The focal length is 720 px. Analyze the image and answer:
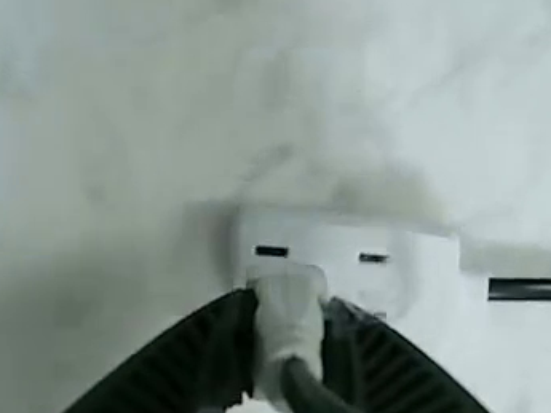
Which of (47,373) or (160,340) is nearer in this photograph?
(160,340)

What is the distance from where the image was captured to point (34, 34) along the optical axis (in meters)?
0.181

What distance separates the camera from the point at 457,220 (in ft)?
0.570

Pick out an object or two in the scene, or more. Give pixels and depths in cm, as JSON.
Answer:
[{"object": "white outlet socket", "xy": [416, 254], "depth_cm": 17.4}, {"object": "white plug", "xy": [283, 343], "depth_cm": 12.1}]

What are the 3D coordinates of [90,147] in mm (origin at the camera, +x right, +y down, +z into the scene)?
(-45, -14, 179)

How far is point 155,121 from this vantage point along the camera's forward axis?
0.587 feet

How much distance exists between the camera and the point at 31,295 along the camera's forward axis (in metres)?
0.179

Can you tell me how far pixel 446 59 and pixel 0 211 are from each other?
0.114 meters

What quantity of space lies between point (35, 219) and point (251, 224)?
53 millimetres

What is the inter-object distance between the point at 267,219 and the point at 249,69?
37 millimetres

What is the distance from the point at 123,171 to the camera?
0.179 meters

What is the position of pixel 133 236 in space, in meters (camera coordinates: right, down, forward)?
(-0.035, 0.007, 0.178)

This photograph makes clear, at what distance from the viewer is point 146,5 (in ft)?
0.592

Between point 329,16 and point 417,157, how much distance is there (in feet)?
0.133

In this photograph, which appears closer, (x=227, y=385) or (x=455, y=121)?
(x=227, y=385)

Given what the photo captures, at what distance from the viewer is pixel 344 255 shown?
0.172 m

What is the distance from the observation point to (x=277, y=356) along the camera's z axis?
119 mm

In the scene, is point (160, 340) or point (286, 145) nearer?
point (160, 340)
